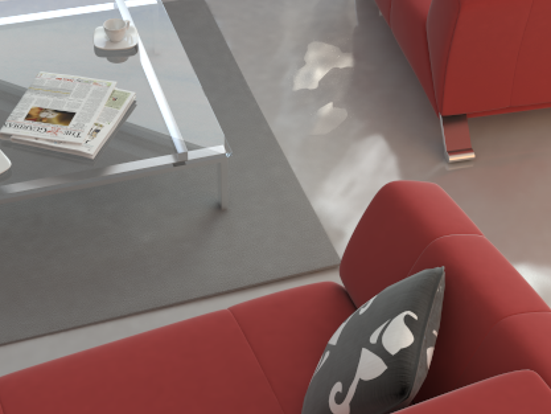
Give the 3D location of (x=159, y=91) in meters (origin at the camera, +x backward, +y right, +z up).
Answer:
(-3.94, -0.38, 0.38)

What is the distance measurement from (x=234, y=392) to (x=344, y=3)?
2496mm

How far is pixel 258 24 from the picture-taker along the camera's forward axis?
4813mm

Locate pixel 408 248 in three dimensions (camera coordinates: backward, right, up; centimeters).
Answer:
(-287, 33, -10)

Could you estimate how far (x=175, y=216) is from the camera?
3.90 metres

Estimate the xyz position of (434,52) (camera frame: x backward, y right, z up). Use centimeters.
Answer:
(-404, 55, 54)

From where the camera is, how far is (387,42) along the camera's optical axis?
472 centimetres

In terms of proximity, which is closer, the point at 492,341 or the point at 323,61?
the point at 492,341

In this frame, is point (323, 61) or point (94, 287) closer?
point (94, 287)

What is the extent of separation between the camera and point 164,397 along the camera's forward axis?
2844 mm

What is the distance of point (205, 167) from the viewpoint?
13.5ft

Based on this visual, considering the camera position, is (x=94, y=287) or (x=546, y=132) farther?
(x=546, y=132)

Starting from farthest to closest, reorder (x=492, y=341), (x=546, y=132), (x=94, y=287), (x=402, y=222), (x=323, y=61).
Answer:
(x=323, y=61), (x=546, y=132), (x=94, y=287), (x=402, y=222), (x=492, y=341)

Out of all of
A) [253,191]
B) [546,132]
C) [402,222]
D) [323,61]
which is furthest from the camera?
[323,61]

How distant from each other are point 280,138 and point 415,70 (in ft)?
1.81

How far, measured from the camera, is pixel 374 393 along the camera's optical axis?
2.51 meters

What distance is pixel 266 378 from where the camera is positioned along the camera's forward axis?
2894 mm

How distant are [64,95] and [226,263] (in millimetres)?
766

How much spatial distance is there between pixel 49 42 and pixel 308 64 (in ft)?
3.33

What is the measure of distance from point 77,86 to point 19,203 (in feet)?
1.40

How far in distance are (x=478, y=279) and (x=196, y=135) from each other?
1352 millimetres

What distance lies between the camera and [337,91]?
4460mm

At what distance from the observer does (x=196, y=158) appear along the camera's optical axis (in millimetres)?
3684
